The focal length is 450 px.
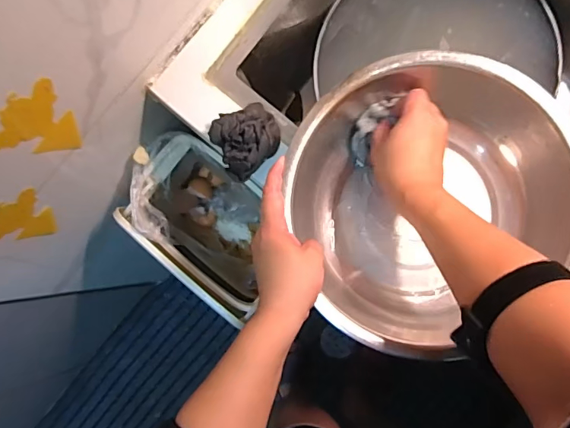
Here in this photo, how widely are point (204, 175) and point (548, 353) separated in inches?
23.77

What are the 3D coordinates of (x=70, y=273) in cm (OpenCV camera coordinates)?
(-34.8, 9.9, 72.2)

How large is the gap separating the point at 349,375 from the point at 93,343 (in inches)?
28.74

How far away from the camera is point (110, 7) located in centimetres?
41.2

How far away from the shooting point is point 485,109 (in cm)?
46.5

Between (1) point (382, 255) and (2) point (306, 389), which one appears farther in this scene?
(2) point (306, 389)

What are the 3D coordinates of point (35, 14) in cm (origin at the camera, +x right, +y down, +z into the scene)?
(-18.9, -14.8, 35.7)

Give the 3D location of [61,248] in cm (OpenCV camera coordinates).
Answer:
(-32.4, 5.2, 64.9)

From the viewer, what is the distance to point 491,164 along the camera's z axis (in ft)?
1.580

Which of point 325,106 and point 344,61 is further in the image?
point 344,61

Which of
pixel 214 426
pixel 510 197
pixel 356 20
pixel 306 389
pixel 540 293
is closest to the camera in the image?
pixel 540 293

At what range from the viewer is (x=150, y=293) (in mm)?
1295

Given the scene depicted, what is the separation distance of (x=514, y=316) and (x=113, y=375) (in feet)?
4.053

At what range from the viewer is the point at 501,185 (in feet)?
1.576

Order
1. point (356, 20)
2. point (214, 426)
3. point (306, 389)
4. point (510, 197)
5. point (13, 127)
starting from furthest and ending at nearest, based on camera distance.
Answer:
point (306, 389)
point (356, 20)
point (510, 197)
point (13, 127)
point (214, 426)

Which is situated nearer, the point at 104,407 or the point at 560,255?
the point at 560,255

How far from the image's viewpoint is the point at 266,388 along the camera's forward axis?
35.9 centimetres

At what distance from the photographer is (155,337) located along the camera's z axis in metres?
1.291

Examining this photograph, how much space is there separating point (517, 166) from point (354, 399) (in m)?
0.888

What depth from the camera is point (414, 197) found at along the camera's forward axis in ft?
1.299

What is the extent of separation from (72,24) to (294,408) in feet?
2.174

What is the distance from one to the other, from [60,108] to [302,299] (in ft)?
0.971

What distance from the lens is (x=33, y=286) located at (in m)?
0.664
